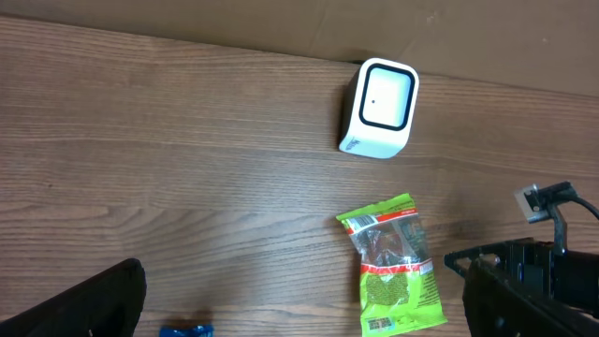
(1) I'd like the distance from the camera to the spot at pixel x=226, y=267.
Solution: Looking through the camera, the spot at pixel x=226, y=267 is about 394 mm away.
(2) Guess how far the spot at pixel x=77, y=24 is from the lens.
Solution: The distance between the lens and the spot at pixel x=77, y=24 is 427 mm.
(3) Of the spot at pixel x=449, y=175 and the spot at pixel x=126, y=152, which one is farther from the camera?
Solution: Comparing the spot at pixel x=126, y=152 with the spot at pixel x=449, y=175, the object at greater depth is the spot at pixel x=449, y=175.
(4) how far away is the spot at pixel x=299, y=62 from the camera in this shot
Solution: As far as I can tell, the spot at pixel x=299, y=62 is 489 mm from the camera.
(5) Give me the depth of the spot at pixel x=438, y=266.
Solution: In camera coordinates, the spot at pixel x=438, y=266 has a depth of 455 mm.
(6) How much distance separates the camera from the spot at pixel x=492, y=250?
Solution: From the lens, the spot at pixel x=492, y=250 is about 318 mm away.
